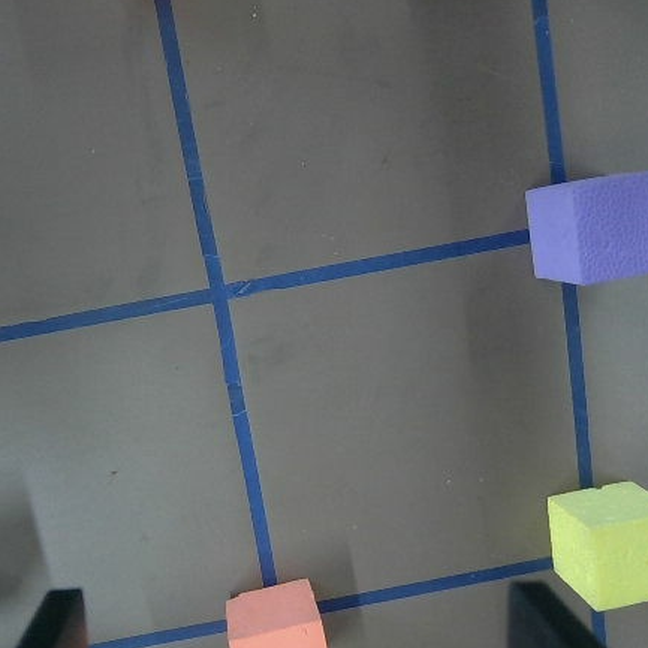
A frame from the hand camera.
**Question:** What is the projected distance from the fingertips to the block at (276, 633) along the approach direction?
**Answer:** 26.9 cm

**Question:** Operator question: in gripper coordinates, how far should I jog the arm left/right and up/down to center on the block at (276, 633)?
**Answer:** right: 1.0 cm; down: 15.4 cm

